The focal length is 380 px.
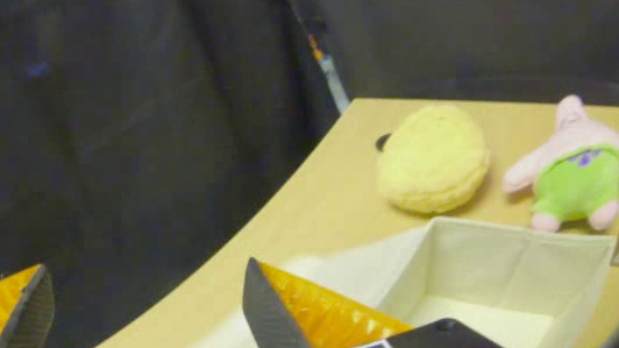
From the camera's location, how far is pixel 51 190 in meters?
0.48

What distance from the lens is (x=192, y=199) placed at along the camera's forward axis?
685 millimetres

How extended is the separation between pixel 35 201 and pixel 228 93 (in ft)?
1.45

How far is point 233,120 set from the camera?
2.473ft

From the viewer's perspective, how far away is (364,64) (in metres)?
0.90

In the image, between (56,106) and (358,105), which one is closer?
(56,106)

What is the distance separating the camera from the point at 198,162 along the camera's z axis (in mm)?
679

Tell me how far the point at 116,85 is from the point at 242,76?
290mm

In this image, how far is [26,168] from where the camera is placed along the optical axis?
0.45m

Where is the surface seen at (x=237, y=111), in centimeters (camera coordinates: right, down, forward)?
(-14.6, -14.9, 77.2)

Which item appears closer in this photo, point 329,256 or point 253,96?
point 329,256

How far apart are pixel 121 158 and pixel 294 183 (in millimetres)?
312

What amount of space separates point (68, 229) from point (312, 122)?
638 mm

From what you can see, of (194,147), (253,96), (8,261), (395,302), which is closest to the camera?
(395,302)

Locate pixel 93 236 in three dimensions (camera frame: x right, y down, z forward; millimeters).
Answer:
(-341, 130, 548)

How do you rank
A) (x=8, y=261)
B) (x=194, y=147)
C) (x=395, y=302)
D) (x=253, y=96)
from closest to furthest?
(x=395, y=302) → (x=8, y=261) → (x=194, y=147) → (x=253, y=96)

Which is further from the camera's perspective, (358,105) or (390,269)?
(358,105)

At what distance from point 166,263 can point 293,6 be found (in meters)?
0.72

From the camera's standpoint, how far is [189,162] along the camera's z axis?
66.4 cm

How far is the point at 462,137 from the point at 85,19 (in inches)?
23.91

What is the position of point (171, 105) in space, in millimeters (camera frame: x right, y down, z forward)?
(-236, -136, 620)

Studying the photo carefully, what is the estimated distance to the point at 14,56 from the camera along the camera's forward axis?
409 millimetres

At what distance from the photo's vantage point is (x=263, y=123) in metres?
0.83
